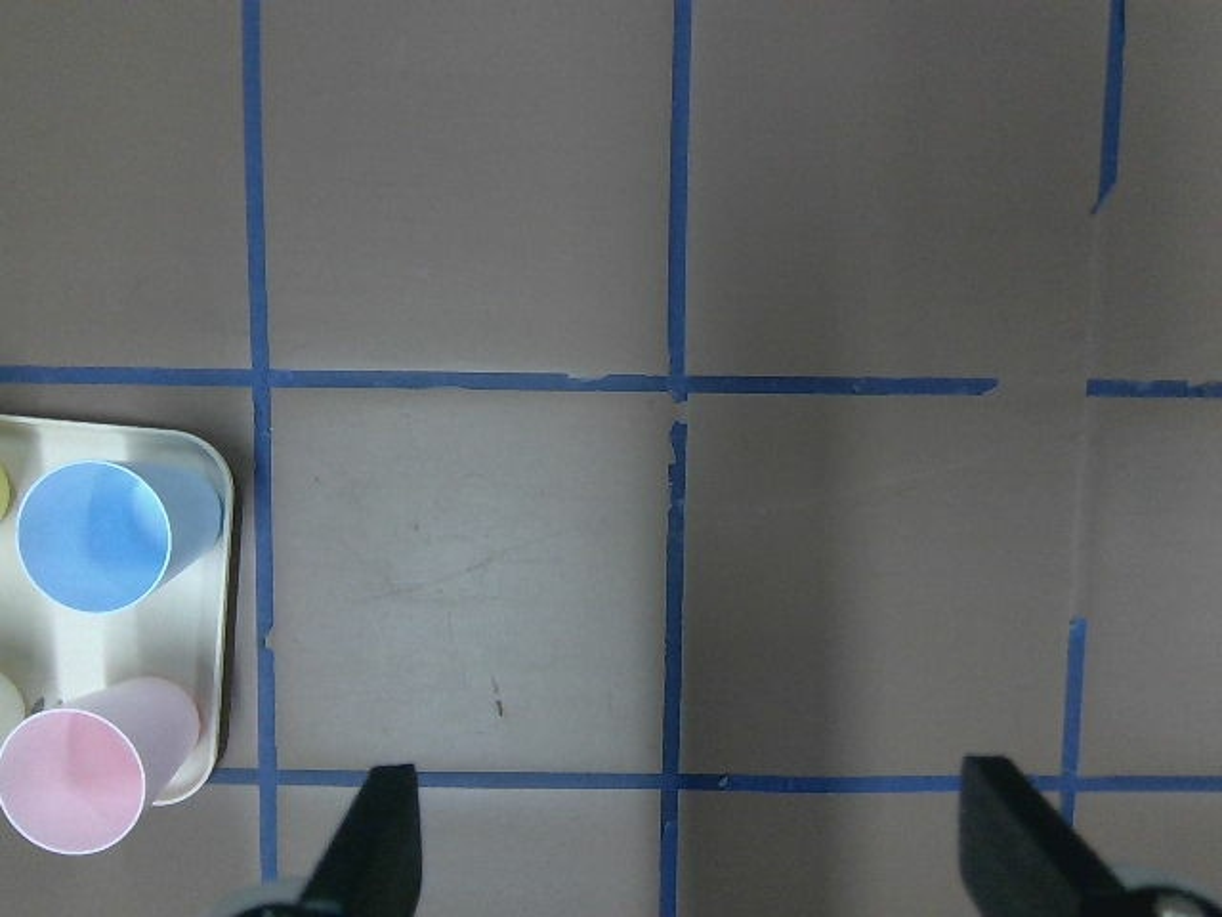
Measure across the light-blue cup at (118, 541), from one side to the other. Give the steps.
Actual span ≈ 7.9 cm
Opposite edges: (118, 463), (118, 608)
Span in the image = 608 - 463 = 145 px
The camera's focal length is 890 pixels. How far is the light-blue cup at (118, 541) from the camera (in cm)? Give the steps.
Depth = focal length × actual span / span in the image = 890 × 7.9 / 145 = 48.5 cm
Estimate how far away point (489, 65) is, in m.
0.495
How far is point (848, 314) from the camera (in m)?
0.508
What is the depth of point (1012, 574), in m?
0.523
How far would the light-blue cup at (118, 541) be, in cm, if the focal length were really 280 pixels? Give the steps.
Depth = focal length × actual span / span in the image = 280 × 7.9 / 145 = 15.3 cm
